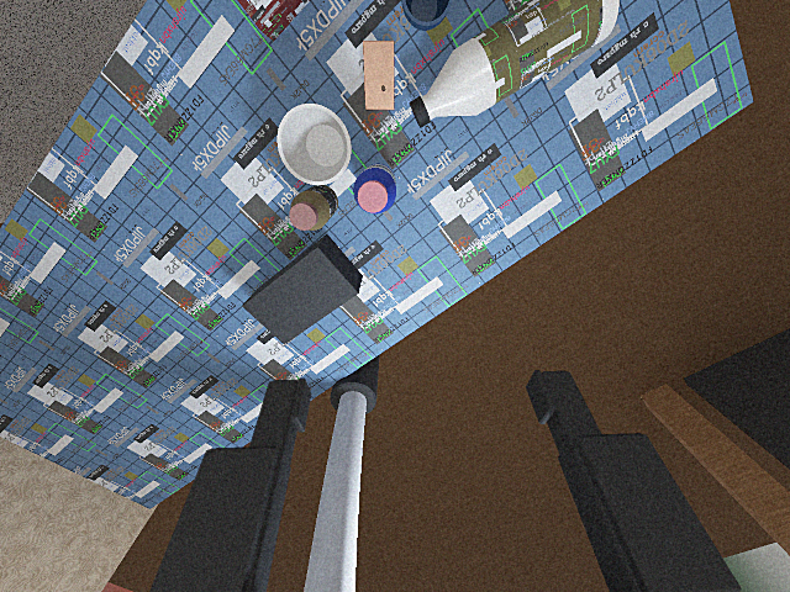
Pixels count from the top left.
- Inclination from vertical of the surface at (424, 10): 90°
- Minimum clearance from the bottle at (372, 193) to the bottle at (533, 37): 60 millimeters
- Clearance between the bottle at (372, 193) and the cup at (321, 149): 17 millimeters
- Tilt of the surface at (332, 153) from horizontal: 0°
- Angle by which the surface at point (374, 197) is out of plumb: 90°
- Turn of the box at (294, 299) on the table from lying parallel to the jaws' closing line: 35°
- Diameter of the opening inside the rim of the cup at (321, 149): 75 millimeters
